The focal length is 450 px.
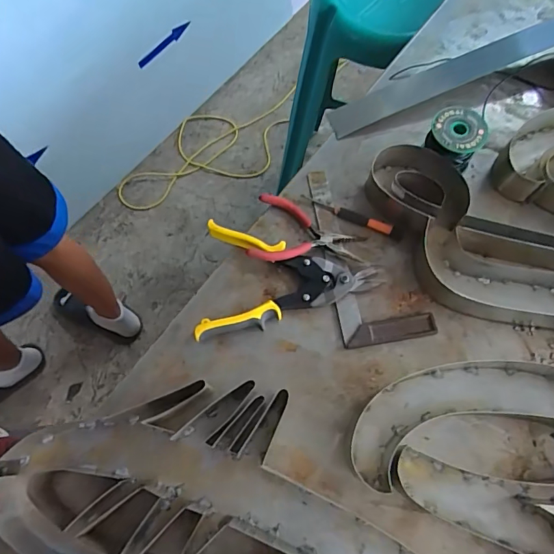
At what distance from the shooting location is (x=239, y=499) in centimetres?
48.3

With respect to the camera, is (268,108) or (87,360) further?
(268,108)

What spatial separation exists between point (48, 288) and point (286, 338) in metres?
1.005

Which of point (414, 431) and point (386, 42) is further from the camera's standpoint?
point (386, 42)

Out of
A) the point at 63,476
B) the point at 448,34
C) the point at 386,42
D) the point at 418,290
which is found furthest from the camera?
the point at 386,42

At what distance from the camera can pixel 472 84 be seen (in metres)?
0.662

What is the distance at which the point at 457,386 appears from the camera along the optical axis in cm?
52.2

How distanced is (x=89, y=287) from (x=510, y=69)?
927 millimetres

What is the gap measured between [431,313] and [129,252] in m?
1.076

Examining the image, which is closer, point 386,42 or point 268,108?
point 386,42

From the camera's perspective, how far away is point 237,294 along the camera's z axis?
1.891 feet

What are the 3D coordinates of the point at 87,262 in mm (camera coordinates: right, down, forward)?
(-413, -32, 970)

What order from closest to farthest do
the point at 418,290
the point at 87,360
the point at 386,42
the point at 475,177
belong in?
the point at 418,290
the point at 475,177
the point at 386,42
the point at 87,360

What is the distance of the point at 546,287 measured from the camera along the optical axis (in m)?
0.558

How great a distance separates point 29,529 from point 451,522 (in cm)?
44.2

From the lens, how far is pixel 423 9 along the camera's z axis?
2.843ft

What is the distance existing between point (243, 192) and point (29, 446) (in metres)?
1.098

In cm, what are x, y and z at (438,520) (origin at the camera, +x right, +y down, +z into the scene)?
(17.1, 25.8, 47.3)

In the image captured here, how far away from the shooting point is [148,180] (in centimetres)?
147.7

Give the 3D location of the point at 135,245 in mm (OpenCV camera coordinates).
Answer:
(-440, -97, 1388)

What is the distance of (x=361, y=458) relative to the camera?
49.4 cm

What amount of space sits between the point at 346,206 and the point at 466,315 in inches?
8.25

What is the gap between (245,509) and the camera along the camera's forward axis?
478mm
